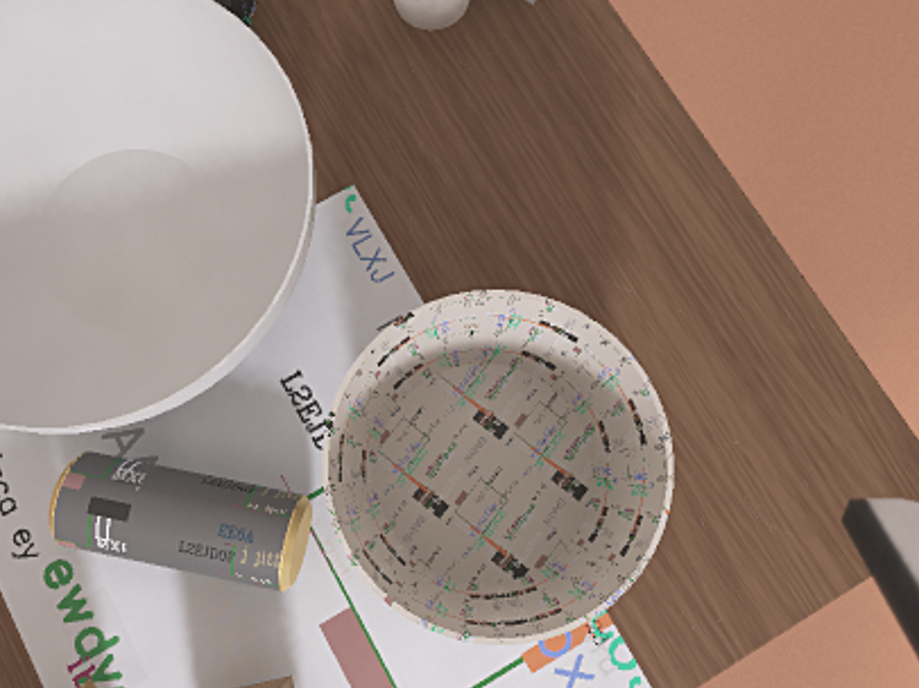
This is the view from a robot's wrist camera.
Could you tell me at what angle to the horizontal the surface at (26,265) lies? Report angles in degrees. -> 26
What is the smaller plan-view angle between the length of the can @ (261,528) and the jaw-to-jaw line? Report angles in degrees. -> 11
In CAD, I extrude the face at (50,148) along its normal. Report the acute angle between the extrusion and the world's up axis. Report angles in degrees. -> 28
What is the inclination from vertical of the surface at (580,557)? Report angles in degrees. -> 8
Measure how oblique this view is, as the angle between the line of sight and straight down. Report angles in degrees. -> 11
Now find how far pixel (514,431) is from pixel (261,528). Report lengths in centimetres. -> 16
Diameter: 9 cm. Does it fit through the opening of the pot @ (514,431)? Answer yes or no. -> yes
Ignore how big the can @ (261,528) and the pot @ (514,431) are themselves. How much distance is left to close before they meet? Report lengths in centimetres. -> 3
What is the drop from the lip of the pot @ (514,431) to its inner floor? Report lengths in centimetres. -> 12
